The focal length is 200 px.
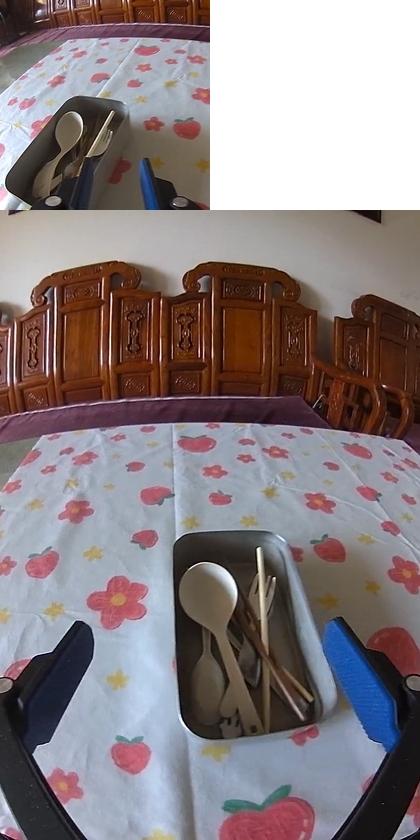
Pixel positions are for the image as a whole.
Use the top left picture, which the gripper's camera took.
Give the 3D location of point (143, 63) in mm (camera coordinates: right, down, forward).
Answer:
(107, -117, 533)

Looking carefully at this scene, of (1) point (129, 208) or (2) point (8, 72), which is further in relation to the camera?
(2) point (8, 72)

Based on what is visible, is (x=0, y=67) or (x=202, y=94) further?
(x=0, y=67)

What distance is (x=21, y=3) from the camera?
168.2 cm

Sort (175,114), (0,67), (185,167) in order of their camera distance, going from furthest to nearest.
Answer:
(0,67) > (175,114) > (185,167)

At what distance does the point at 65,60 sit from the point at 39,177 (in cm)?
46.1

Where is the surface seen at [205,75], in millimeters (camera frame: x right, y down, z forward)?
(243, -75, 436)

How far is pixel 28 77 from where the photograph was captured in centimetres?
61.6

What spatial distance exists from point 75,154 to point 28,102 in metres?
0.251

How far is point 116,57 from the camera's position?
1.936 feet

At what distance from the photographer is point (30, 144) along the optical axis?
0.937 feet

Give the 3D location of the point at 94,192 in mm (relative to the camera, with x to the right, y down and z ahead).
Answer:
(-14, 109, 230)

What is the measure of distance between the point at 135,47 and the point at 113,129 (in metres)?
0.381

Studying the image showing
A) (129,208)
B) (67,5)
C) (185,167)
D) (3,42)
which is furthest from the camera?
(3,42)

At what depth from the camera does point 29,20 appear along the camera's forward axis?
1.729 meters

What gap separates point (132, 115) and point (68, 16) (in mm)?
1420

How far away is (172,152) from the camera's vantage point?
289 mm

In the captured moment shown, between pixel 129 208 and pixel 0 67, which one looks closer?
pixel 129 208

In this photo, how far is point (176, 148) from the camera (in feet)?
0.961

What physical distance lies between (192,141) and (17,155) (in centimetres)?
32.1

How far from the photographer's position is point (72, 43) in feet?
2.583

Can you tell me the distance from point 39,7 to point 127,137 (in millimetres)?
1754

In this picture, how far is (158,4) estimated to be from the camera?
115.4 centimetres
